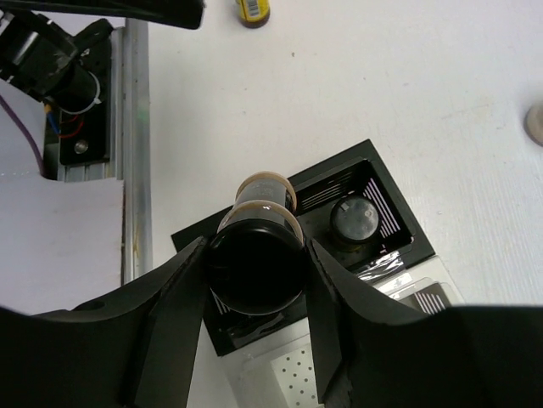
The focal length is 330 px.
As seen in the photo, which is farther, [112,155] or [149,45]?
[149,45]

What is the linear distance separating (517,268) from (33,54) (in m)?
0.569

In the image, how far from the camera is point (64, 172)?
0.458 m

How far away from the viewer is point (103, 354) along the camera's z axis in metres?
0.055

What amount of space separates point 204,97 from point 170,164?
10.4 centimetres

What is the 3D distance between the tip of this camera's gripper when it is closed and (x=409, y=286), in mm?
156

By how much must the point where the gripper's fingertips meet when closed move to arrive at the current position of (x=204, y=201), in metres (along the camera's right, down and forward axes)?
(-0.080, -0.026, 0.275)

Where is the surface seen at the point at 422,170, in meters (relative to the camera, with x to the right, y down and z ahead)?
(0.180, -0.046, 0.395)

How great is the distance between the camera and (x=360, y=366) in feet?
0.201

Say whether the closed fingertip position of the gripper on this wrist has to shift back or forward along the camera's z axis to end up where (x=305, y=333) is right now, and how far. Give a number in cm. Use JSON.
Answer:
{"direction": "forward", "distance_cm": 10.5}

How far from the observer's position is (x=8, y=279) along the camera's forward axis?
436 millimetres

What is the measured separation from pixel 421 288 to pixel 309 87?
29.5 cm

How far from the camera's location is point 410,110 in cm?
41.1

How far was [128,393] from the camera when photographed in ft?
0.227

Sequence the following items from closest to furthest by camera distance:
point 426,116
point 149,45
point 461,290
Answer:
1. point 461,290
2. point 426,116
3. point 149,45

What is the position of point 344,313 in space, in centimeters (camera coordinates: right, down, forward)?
(1.6, 2.3, 7.4)

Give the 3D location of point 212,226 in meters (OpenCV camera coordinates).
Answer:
(-0.050, 0.015, 0.280)

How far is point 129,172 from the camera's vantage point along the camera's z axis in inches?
17.66

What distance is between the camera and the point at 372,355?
5.5 centimetres

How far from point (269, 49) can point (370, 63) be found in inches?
5.40

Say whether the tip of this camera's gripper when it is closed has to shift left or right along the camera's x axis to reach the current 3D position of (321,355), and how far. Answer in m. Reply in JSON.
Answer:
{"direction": "right", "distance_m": 0.021}

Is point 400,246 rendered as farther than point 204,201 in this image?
No

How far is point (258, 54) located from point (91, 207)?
0.306 metres

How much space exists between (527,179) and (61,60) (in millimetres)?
546

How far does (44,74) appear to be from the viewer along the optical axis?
362 mm

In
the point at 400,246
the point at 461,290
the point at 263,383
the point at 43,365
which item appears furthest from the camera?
the point at 461,290

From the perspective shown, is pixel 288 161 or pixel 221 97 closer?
pixel 288 161
